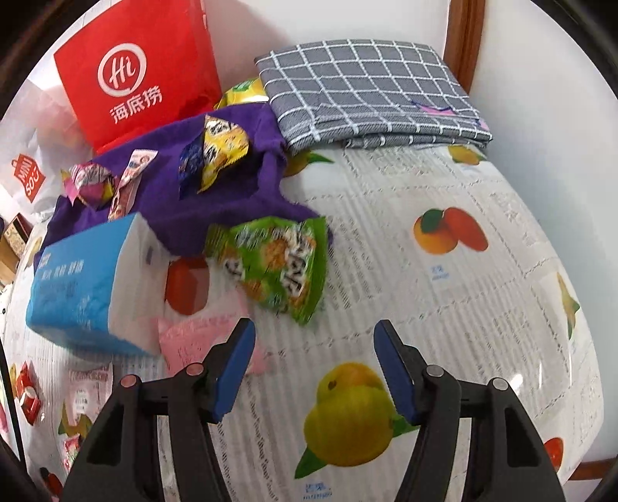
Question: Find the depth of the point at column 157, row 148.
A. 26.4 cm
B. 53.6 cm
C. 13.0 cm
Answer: A

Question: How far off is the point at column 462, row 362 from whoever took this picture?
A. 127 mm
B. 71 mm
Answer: A

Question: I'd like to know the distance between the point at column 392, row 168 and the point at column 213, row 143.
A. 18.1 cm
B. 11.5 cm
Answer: A

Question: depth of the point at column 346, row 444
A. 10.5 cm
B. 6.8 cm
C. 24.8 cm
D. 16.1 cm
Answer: A

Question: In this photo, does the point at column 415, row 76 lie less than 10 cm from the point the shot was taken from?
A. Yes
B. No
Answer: B

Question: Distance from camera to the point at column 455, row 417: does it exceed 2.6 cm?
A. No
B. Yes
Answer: B

